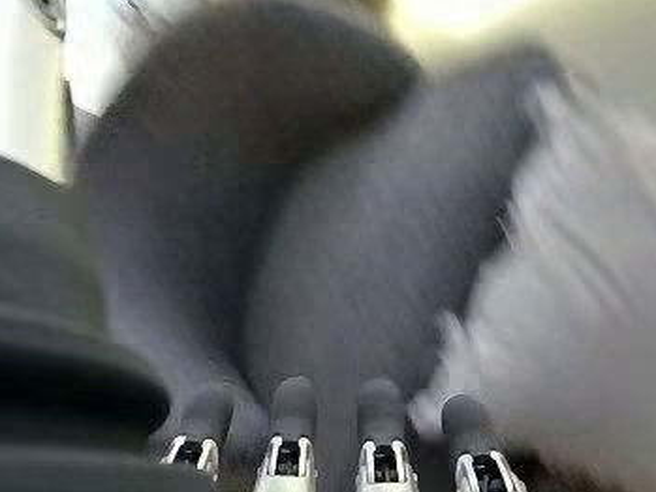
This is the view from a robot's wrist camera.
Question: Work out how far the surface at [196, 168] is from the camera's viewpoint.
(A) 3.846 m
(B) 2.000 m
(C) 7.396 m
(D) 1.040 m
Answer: D

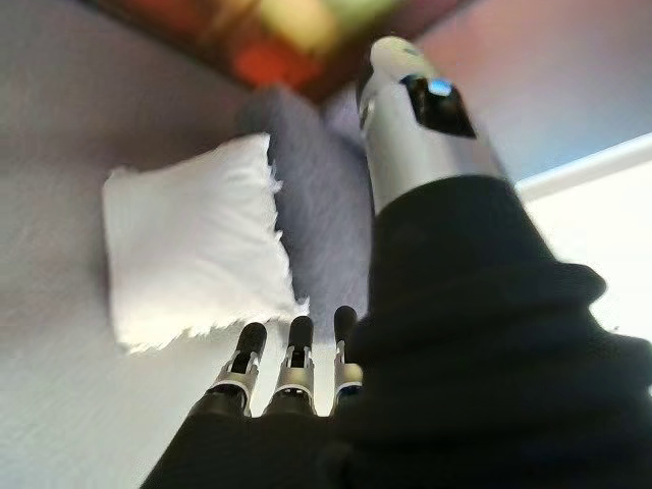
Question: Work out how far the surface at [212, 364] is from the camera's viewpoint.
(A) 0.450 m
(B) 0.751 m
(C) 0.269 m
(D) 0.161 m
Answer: B

